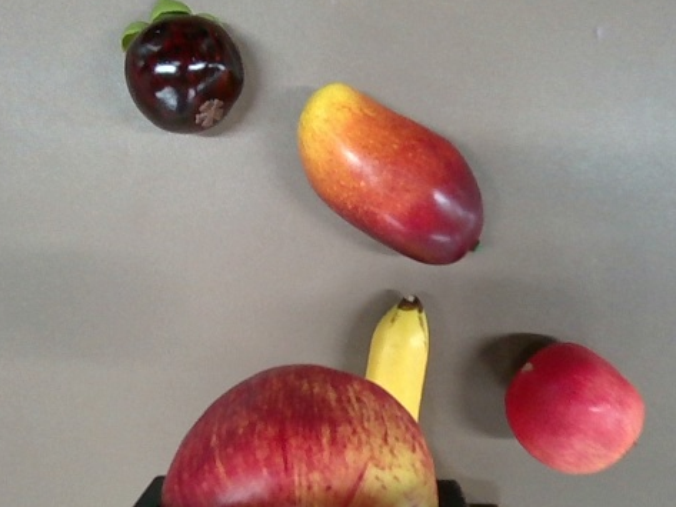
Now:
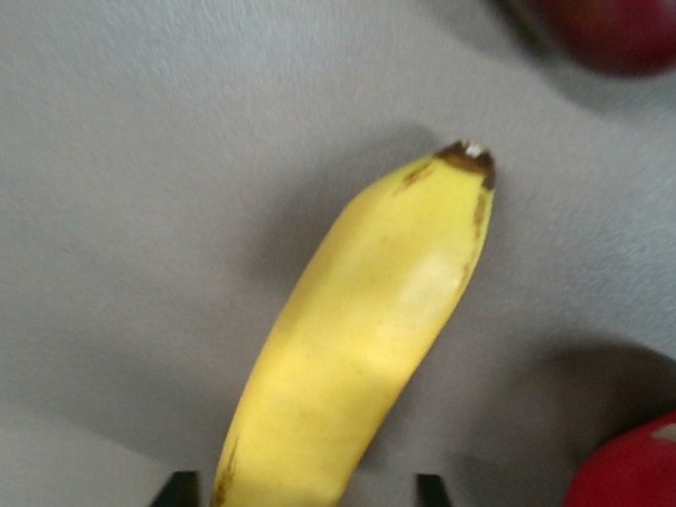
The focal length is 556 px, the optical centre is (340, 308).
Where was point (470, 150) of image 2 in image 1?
[409, 299]
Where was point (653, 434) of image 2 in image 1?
[522, 369]
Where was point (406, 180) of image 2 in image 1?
[391, 321]
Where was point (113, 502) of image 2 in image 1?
hidden
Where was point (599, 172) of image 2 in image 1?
[463, 276]
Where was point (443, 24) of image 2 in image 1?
[380, 251]
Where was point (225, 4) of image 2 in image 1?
[296, 277]
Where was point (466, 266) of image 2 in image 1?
[425, 341]
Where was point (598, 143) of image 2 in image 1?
[457, 266]
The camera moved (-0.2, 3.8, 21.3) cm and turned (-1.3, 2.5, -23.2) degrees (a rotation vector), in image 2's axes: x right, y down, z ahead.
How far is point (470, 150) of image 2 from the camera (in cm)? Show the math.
Same point in image 1: (409, 299)
Lens distortion: small
Without the rotation = (409, 299) rotated by (1.3, -2.5, 23.2) degrees = (386, 310)
Disparity in y = 310 − 150 = 160 px
Pixels from centre = 310 − 308 = 2 px
Depth = (focal length × move down − pixels from centre × move ahead) / disparity = (556 × 3.8 − 2 × 21.3) / 160 = (2112.8 − 42.6) / 160 = 2070.2 / 160 = 12.9 cm
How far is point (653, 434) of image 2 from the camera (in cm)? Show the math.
Same point in image 1: (522, 369)
Lens distortion: small
Without the rotation = (522, 369) rotated by (1.3, -2.5, 23.2) degrees = (460, 417)
Disparity in x = 460 − 653 = -193 px
Pixels from centre = 460 − 340 = 120 px
Depth = (focal length × move right − pixels from centre × move ahead) / disparity = (556 × (-0.2) − 120 × 21.3) / (-193) = (-111.2 − 2556) / (-193) = -2667.2 / (-193) = 13.8 cm
